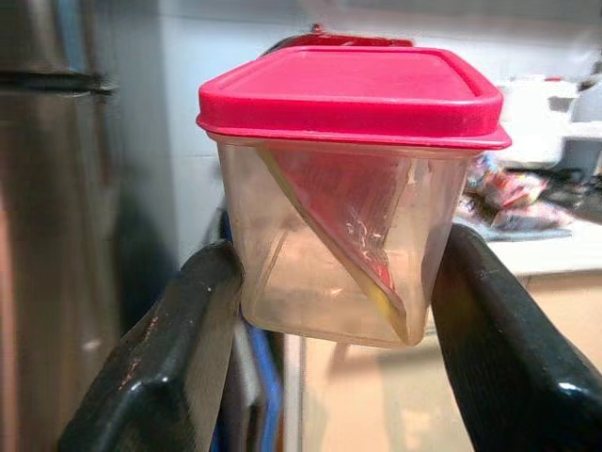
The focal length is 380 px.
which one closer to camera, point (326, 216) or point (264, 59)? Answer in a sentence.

Pretty sure it's point (326, 216).

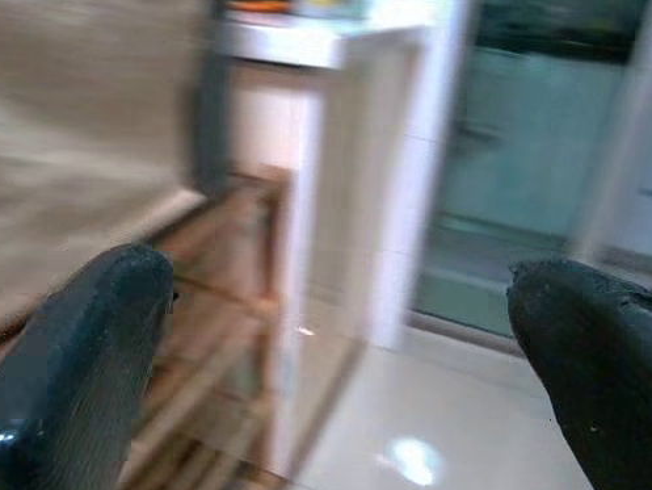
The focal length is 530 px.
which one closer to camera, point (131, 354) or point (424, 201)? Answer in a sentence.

Pretty sure it's point (131, 354).

